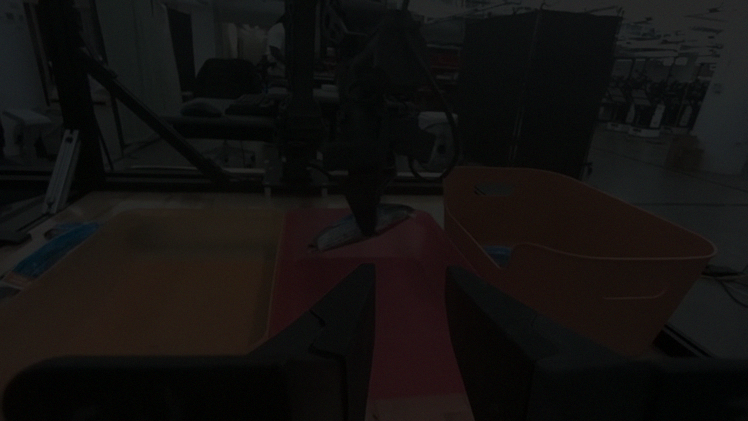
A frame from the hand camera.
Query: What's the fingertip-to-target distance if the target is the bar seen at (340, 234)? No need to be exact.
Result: 35 cm
